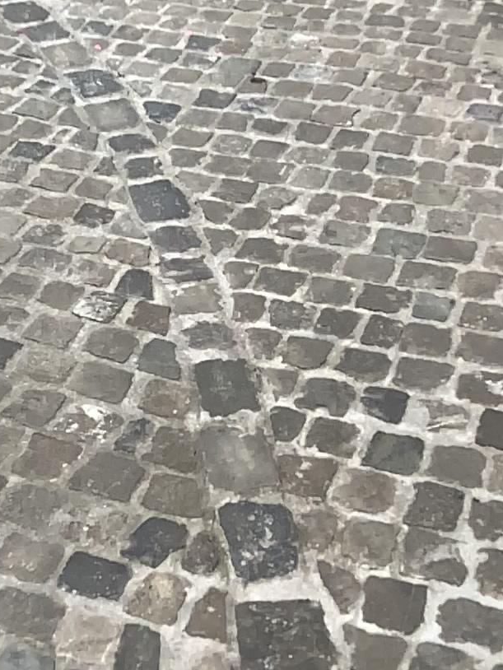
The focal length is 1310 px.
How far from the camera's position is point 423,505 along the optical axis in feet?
6.83

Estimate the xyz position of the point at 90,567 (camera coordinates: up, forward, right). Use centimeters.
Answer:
(-34, 197, -24)

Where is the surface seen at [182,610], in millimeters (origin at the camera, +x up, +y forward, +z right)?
(-387, 1909, -99)

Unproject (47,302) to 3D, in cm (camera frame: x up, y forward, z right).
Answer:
(6, 252, -39)

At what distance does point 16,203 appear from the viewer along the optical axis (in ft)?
9.28

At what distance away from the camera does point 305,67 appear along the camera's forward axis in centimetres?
343

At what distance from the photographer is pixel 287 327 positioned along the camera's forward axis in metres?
2.47

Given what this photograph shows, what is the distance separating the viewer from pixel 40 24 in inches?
143

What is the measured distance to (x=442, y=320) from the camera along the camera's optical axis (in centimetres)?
248

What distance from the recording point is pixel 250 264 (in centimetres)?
265

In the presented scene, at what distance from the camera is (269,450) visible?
219 cm

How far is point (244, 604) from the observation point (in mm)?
1919
